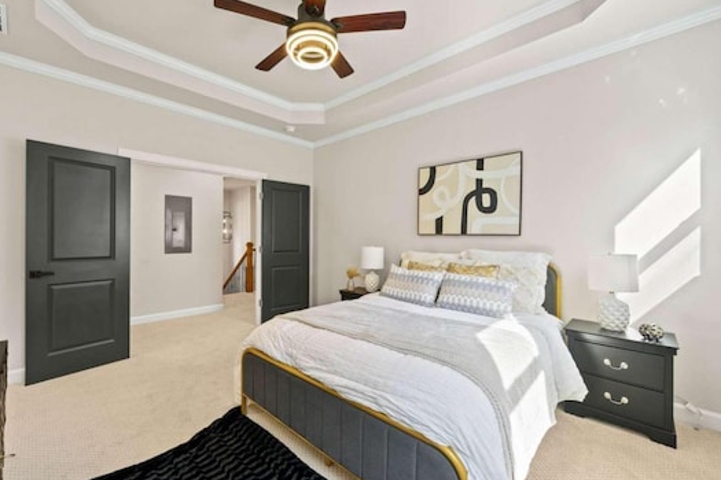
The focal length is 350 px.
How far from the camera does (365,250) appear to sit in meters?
4.22

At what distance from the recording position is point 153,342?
407 cm

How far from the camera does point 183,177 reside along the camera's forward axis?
5.52m

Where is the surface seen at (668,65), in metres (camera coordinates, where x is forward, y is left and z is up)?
(2.67, -2.22, 1.28)

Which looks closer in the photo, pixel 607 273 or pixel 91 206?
pixel 607 273

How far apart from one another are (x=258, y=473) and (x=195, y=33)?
331 centimetres

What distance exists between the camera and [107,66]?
116 inches

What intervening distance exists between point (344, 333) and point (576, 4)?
9.28ft

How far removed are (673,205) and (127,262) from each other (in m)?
4.76

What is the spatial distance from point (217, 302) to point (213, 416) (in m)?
3.80

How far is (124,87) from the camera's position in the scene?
11.0 ft

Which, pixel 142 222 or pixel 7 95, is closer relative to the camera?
pixel 7 95

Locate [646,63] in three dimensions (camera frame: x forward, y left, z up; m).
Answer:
(2.75, -2.12, 1.33)

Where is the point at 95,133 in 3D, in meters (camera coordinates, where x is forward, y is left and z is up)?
(3.26, 2.65, 1.06)

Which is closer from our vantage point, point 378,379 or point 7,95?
point 378,379

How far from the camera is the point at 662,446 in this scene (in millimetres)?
2327

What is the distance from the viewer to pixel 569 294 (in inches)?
121

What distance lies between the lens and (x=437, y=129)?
154 inches

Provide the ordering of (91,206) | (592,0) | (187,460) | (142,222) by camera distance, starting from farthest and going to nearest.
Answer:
(142,222)
(91,206)
(592,0)
(187,460)

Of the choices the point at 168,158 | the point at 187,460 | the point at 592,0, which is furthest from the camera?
the point at 168,158

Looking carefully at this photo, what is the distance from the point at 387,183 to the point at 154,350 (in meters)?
3.37

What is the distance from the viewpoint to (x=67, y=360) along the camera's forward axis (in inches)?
119

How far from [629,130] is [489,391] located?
8.02ft
